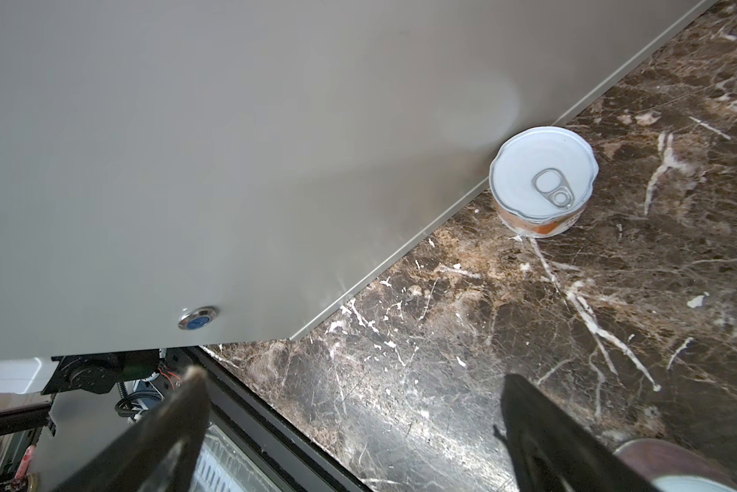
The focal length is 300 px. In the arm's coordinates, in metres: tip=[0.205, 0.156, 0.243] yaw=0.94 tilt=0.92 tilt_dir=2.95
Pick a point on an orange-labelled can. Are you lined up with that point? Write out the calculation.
Orange-labelled can: at (541, 179)
Spot straight below the gripper: (470, 350)
Offset right in the picture ≈ 0.080 m
Offset up in the picture ≈ 0.123 m
Picture right, in the arm's axes = (cos(yaw), sin(yaw)) = (cos(0.94), sin(0.94)) = (0.590, 0.808)
Picture up, in the arm's axes = (-sin(yaw), cos(yaw)) = (-0.808, 0.590)
Move = offset right × picture right + offset up × picture up = 0.080 × (0.590, 0.808) + 0.123 × (-0.808, 0.590) = (-0.052, 0.137) m
Goal = tip + move = (0.205, 0.156) + (-0.052, 0.137) = (0.153, 0.293) m
Length of the move = √((-0.052)² + 0.137²) = 0.147 m
Lined up (within 0.02 m)? 0.147 ≥ 0.02, so no
